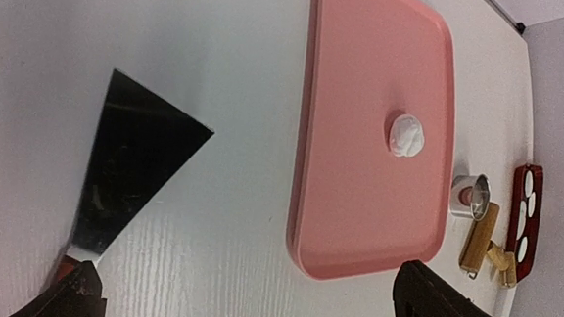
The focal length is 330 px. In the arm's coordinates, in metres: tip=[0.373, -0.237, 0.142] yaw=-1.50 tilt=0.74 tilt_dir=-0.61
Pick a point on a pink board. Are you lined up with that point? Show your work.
Pink board: pixel (369, 207)
Where the gripper would land if it went straight down: (152, 211)
Error right in the image ≈ 0.201 m
Error up in the image ≈ -0.013 m
Image right, in the arm's axes = (cos(yaw), sin(yaw)) = (cos(-1.50), sin(-1.50)) = (0.071, -0.997)
Image up, in the arm's axes = (-sin(yaw), cos(yaw)) = (0.997, 0.071)
Move = error right × image right + error up × image up = 0.201 × (0.071, -0.997) + (-0.013) × (0.997, 0.071) = (0.001, -0.201) m
Goal = tip + move = (0.373, -0.237) + (0.001, -0.201) = (0.374, -0.438) m
Length of the move = √(0.001² + (-0.201)²) = 0.201 m
Lined up (within 0.02 m)? 0.201 ≥ 0.02, so no
